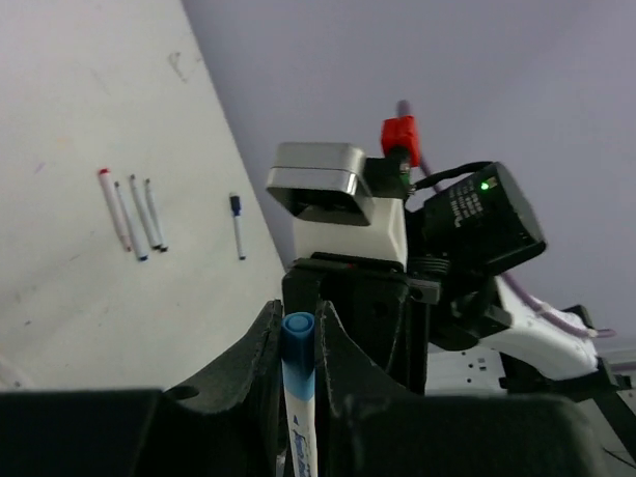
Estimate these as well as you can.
> what is distance of the spot at (454, 162) to the camera
The photo places the spot at (454, 162) at a depth of 69.5 centimeters.
> what depth is the spot at (68, 279) at
The distance from the camera to the spot at (68, 279) is 35.7 centimeters.
> Compute the depth of the spot at (186, 241) in camera coordinates.
From where the picture was taken, the spot at (186, 241) is about 52.2 centimeters away.
> What distance separates the spot at (454, 162) from the spot at (186, 241)?
The vector from the spot at (454, 162) to the spot at (186, 241) has a length of 46.2 centimeters.
> What depth would a depth sensor at the camera report for the spot at (83, 99)?
Measured from the camera, the spot at (83, 99) is 41.4 centimeters away.
> Which is further off, the spot at (204, 15) or the spot at (71, 236)?
Of the pair the spot at (204, 15) and the spot at (71, 236), the one farther out is the spot at (204, 15).
